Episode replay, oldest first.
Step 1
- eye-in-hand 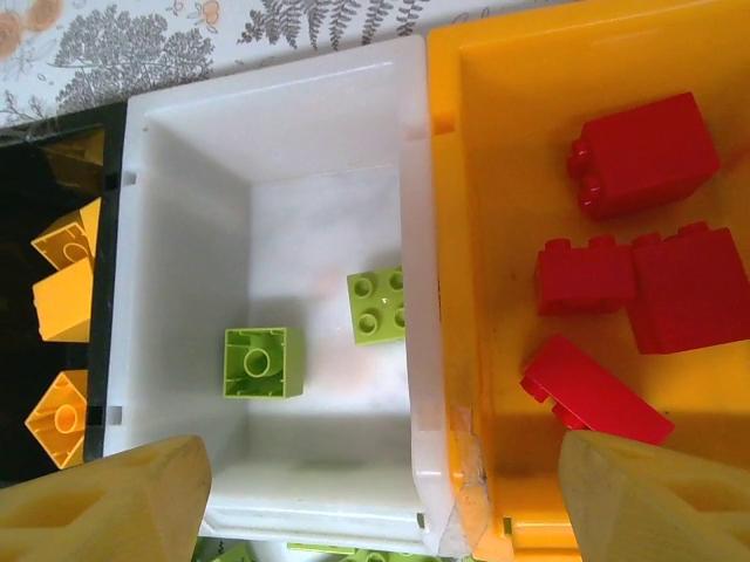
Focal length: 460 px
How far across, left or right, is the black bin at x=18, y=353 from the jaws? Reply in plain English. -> With respect to the gripper tips, the lateral displacement of the black bin at x=18, y=353 is 19.2cm left.
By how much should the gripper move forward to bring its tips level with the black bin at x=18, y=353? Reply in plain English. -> Along where the gripper points, the separation between its tips and the black bin at x=18, y=353 is 13.4cm.
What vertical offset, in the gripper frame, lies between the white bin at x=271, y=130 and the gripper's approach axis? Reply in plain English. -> To line the gripper up with the white bin at x=271, y=130 in its own frame, it must move 4.8cm up.
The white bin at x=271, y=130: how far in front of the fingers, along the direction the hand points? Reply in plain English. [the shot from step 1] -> The remaining forward travel before the fingers are even with the white bin at x=271, y=130 is 12.8cm.
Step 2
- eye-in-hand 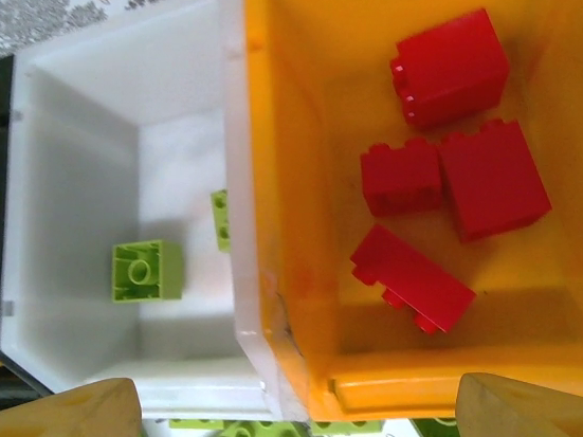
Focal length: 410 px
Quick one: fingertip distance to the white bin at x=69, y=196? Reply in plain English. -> The distance from the fingertips to the white bin at x=69, y=196 is 16.9cm.
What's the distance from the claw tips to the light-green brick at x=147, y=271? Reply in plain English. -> From the fingertips, the distance to the light-green brick at x=147, y=271 comes to 15.9cm.
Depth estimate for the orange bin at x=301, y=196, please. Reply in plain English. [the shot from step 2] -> The orange bin at x=301, y=196 sits 16.3cm from the camera.
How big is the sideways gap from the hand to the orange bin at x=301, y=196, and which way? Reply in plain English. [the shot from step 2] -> The lateral offset of the orange bin at x=301, y=196 from the gripper fingertips is 0.3cm right.
